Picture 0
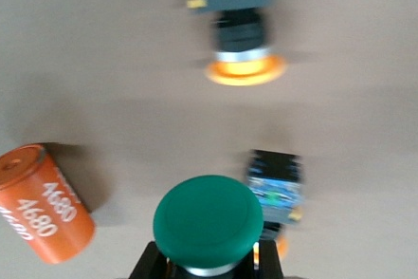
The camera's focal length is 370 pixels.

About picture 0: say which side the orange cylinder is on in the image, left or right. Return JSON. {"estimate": "left"}
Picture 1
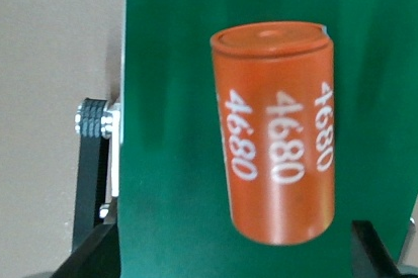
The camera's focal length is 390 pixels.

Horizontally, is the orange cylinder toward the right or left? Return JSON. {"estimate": "right"}
